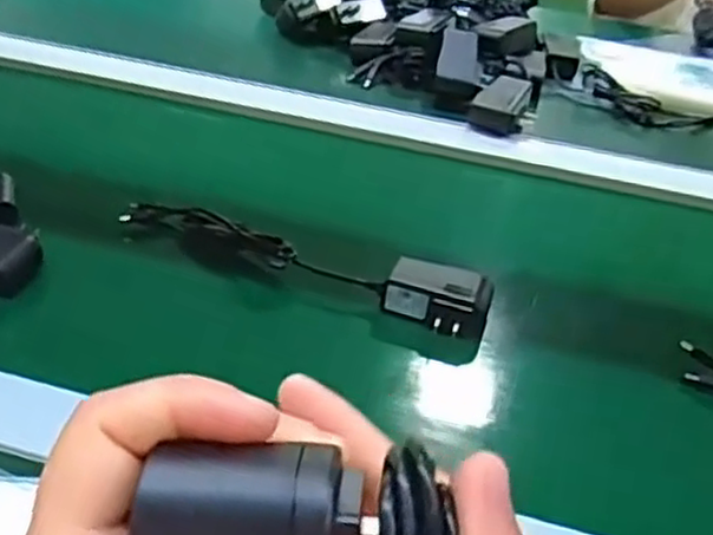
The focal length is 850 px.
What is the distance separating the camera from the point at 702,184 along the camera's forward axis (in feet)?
2.581

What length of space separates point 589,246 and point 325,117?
0.292 meters

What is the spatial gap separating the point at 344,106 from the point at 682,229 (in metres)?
0.343

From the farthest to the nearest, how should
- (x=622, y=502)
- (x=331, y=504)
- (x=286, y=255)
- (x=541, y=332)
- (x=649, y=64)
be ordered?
(x=649, y=64), (x=541, y=332), (x=622, y=502), (x=286, y=255), (x=331, y=504)

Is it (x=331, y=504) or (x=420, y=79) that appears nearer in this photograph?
(x=331, y=504)

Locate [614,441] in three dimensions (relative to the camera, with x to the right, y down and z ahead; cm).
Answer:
(23.5, 15.8, 79.2)

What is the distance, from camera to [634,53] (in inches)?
40.67

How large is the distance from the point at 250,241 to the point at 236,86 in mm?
305

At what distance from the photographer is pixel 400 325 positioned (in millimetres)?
602

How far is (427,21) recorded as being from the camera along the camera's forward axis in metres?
0.905

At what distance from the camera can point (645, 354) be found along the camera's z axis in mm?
796

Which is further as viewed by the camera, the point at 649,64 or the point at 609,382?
the point at 649,64

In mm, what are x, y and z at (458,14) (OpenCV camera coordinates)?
(110, -275, 929)

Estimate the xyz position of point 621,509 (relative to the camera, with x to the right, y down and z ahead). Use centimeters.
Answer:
(23.5, 21.5, 77.1)

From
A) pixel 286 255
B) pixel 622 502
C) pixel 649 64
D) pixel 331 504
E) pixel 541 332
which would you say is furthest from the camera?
pixel 649 64

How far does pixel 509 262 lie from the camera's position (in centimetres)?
88.0

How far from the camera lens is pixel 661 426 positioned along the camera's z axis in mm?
767

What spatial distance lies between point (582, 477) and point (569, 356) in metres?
0.115

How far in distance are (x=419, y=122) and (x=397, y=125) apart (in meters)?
0.023

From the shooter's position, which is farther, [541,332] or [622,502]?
[541,332]

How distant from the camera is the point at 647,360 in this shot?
793 mm

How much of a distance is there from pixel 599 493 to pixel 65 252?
515mm

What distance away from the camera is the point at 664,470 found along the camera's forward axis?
755mm
